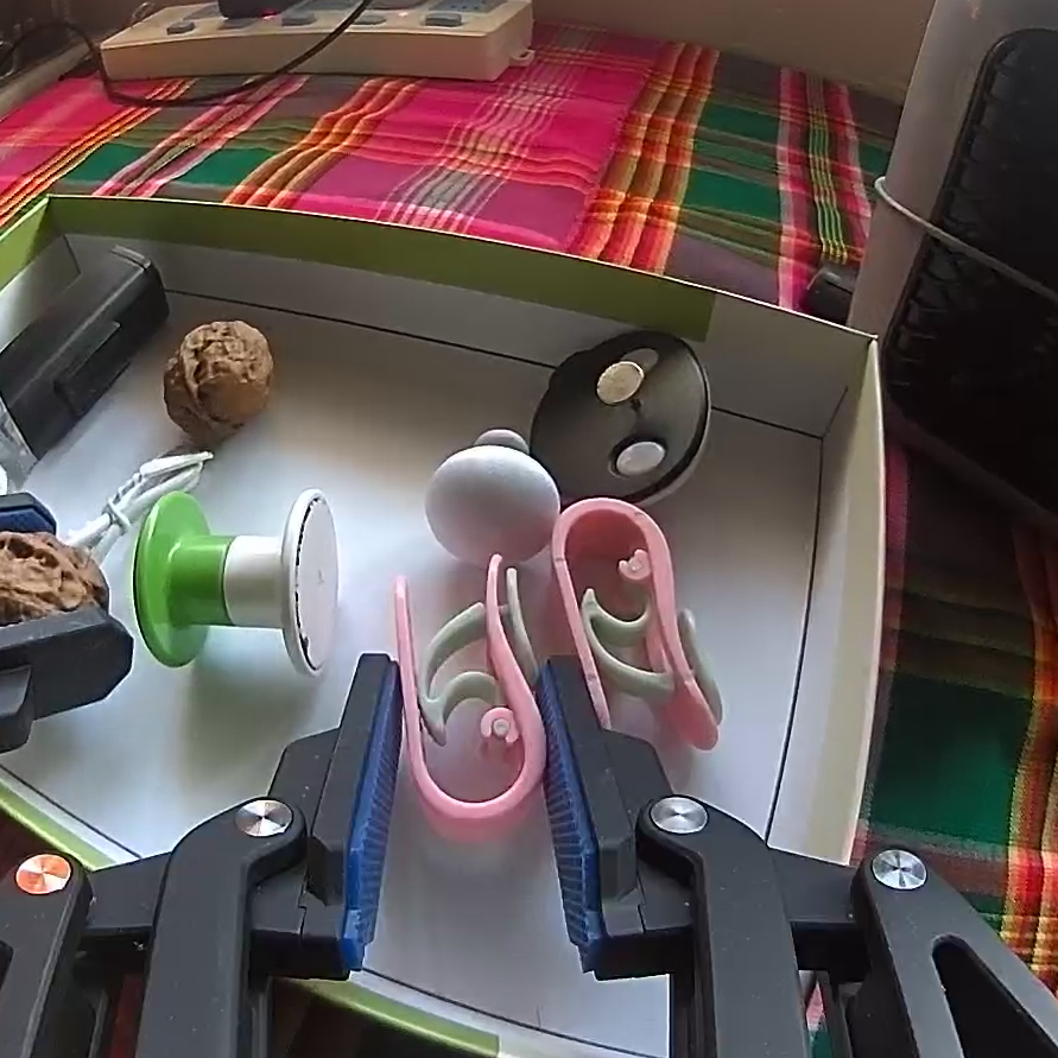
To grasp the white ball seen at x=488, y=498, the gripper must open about 2.5 cm.
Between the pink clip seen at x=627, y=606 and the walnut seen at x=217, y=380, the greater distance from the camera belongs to the walnut.
